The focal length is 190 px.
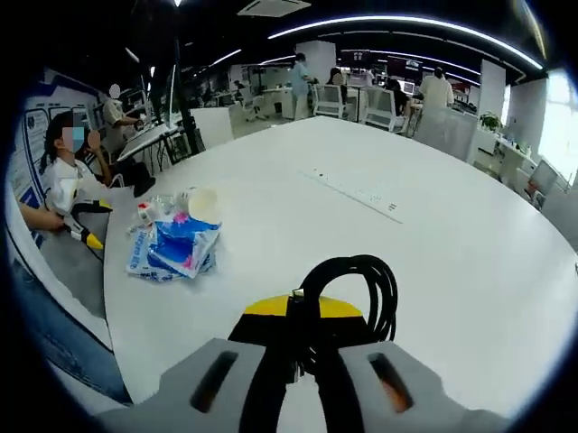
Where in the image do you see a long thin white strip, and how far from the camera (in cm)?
(354, 190), 42.2 cm

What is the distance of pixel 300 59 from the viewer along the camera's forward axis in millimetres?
2759

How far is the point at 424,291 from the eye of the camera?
220 mm

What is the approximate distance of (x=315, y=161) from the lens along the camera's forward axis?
54.3 cm

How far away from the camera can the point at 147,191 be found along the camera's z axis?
49.2 cm

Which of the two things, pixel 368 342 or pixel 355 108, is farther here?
pixel 355 108

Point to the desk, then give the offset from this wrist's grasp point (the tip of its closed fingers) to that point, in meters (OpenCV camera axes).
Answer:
(433, 271), offset (0.210, 0.043, 0.116)

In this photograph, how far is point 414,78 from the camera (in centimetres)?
206.2

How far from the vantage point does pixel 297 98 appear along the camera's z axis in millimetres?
3250

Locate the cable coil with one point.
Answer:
(352,298)

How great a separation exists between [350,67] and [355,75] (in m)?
0.187

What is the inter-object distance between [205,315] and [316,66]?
237.45 inches

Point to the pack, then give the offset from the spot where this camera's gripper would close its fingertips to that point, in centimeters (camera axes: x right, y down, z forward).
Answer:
[173, 251], offset (-22.5, 1.4, 14.3)

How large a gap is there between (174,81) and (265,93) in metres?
4.616

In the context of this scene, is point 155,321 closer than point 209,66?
Yes

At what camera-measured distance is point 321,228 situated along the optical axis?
0.337m

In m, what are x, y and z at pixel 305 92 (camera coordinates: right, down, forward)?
(0.133, -2.257, 3.131)

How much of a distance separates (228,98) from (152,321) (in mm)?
5579

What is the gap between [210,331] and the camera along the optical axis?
19.4cm

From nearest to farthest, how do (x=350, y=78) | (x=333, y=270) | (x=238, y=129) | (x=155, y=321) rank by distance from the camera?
(x=333, y=270) → (x=155, y=321) → (x=350, y=78) → (x=238, y=129)

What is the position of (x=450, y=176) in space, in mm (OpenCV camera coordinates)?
(500, -115, 477)
